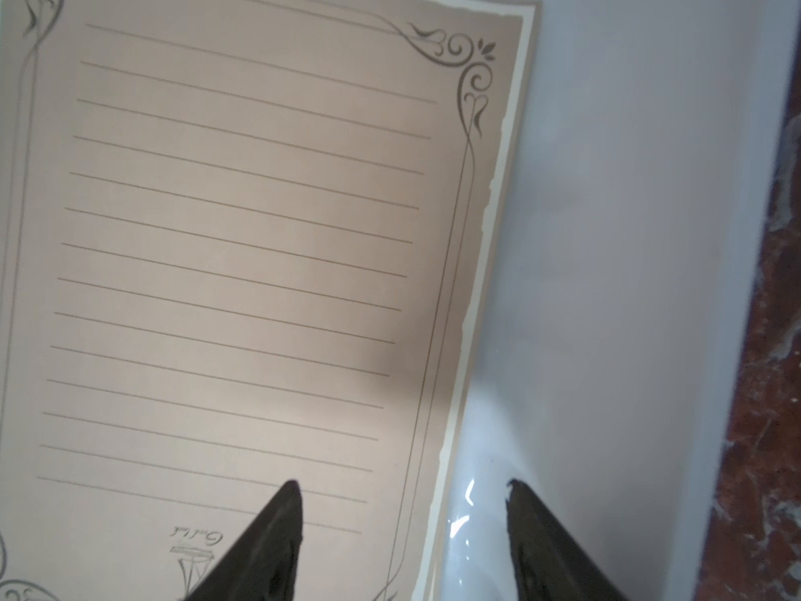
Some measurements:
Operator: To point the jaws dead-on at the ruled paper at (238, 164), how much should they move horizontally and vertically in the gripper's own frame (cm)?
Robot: 6.0 cm to the left, 7.5 cm up.
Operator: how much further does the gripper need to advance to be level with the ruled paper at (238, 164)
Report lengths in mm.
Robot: 66 mm.
